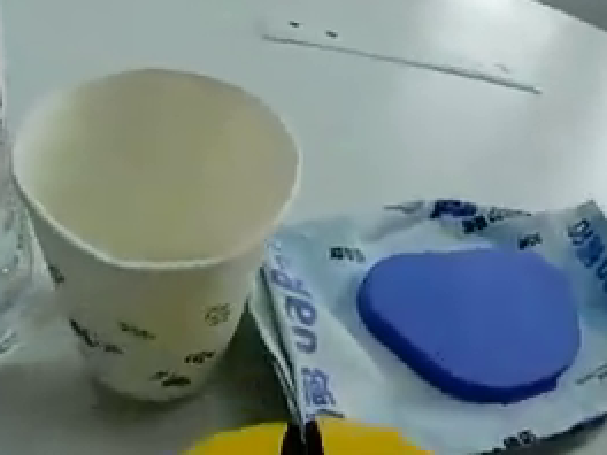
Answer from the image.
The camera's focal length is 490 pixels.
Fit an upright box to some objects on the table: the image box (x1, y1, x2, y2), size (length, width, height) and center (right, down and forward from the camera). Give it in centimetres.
white paper cup: [14, 69, 299, 402]; [6.7, 6.5, 7.9]; [-4.3, 1.0, 13.2] cm

